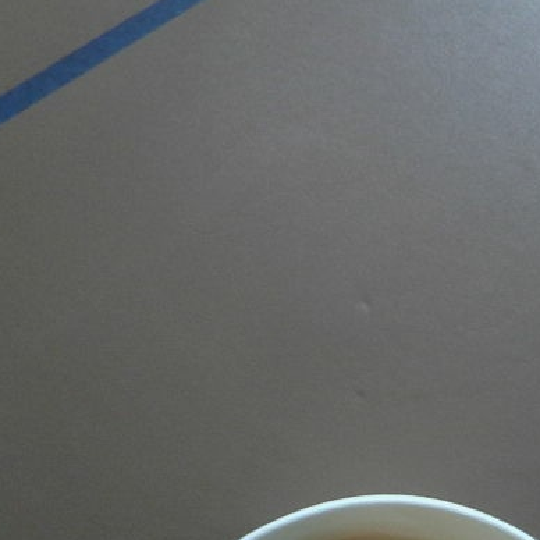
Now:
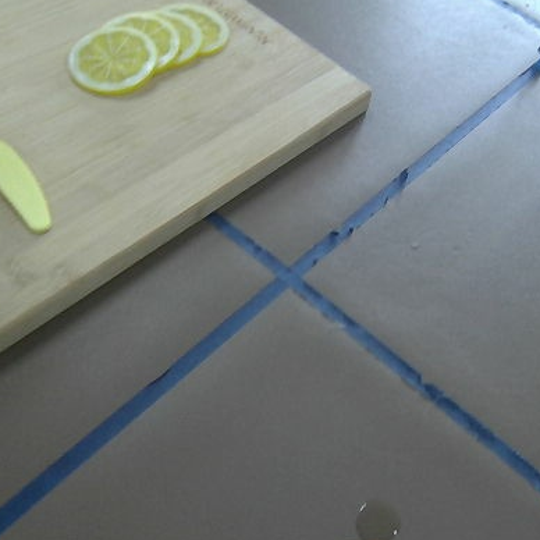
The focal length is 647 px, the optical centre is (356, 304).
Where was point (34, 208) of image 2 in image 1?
out of view
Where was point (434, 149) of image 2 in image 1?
out of view
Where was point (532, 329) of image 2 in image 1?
out of view
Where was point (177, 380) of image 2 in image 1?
out of view
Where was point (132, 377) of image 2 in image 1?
out of view
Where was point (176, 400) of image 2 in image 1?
out of view
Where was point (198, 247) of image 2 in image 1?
out of view
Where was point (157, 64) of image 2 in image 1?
out of view
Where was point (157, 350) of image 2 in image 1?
out of view
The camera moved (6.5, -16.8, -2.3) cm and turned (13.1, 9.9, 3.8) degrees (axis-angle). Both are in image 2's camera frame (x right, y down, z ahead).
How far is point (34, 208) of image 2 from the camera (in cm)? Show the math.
Same point in image 1: out of view, so can't triangulate
Depth by eye ~ 36.7 cm
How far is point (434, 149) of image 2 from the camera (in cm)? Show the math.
Same point in image 1: out of view, so can't triangulate
Depth by eye ~ 49.4 cm
